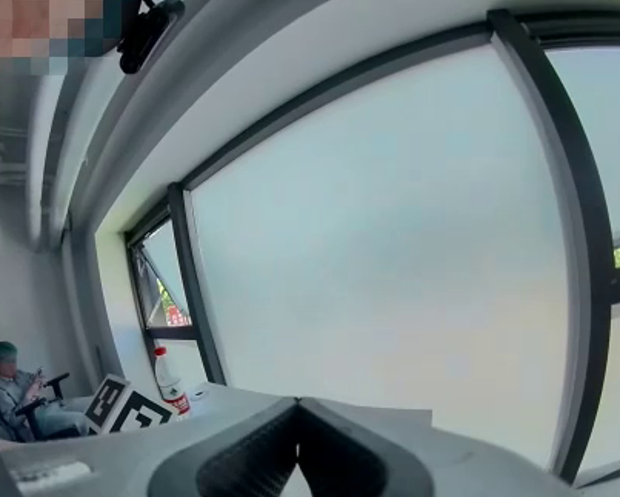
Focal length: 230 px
The 3D distance between the spot at pixel x=228, y=394 and the spot at pixel x=402, y=331 comes to 24.8 inches.
From the lens, the spot at pixel x=402, y=331 is about 29.5 inches away.
Looking through the camera, the spot at pixel x=390, y=245 is about 30.5 inches away.
The z-distance from the camera to the spot at pixel x=228, y=253 is 45.7 inches.
The range from the camera to the spot at pixel x=450, y=290 is 26.6 inches.
Relative to the spot at pixel x=228, y=394, the spot at pixel x=276, y=263 is further back by 14.8 inches.
In this image, the depth of the spot at pixel x=116, y=222 is roughly 55.2 inches.
